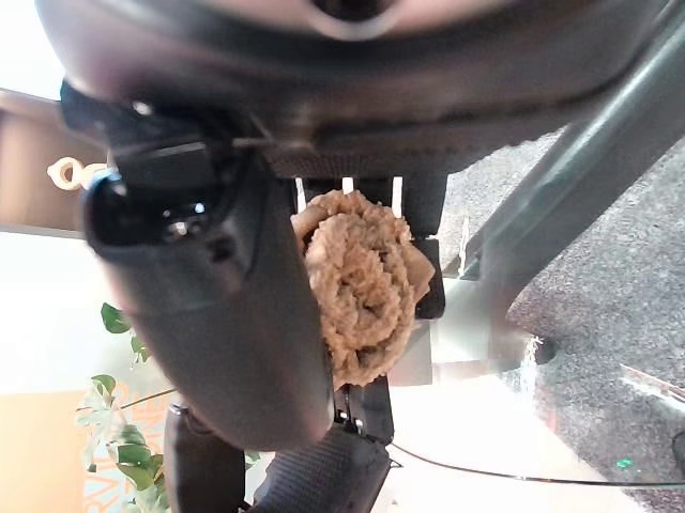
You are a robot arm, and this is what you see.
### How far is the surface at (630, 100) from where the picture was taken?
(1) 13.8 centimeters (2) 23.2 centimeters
(2) 23.2 centimeters

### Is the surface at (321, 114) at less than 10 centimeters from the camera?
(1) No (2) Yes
(2) Yes

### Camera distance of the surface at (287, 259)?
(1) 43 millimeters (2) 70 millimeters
(2) 70 millimeters

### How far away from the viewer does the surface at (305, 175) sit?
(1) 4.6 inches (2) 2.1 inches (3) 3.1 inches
(3) 3.1 inches

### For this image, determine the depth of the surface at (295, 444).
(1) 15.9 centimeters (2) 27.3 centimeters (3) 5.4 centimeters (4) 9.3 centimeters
(4) 9.3 centimeters

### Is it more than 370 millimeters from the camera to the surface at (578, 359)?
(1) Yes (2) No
(1) Yes

